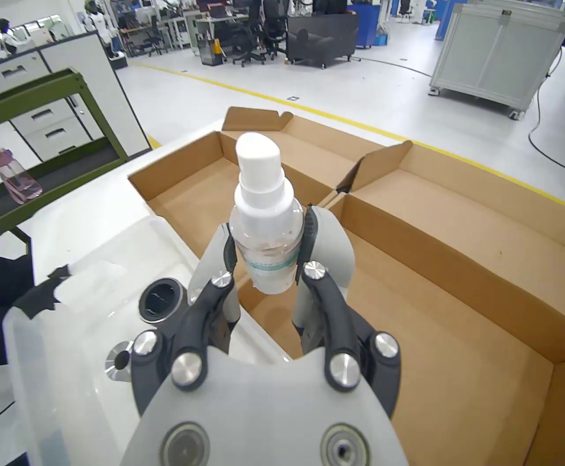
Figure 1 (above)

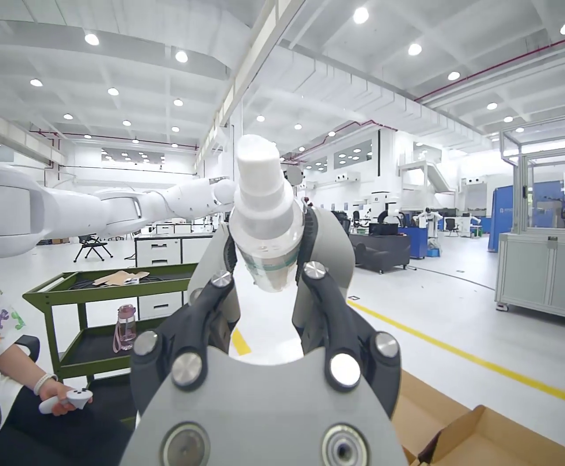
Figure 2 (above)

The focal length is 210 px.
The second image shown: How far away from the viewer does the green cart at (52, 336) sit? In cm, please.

73.7 centimetres

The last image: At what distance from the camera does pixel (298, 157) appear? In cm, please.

715.2 centimetres

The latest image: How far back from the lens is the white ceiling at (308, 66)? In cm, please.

335.0 centimetres

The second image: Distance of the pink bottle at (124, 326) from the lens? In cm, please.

101.1 centimetres

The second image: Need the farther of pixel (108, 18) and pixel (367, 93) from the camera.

pixel (367, 93)

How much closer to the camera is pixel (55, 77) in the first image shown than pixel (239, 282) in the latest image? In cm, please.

234.1 centimetres

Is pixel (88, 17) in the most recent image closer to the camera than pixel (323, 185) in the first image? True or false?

false

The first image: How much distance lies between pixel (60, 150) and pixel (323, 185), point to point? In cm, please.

200.9 centimetres

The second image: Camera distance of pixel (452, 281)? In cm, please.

279.7 centimetres

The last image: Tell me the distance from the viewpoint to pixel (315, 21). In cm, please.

290.4 centimetres

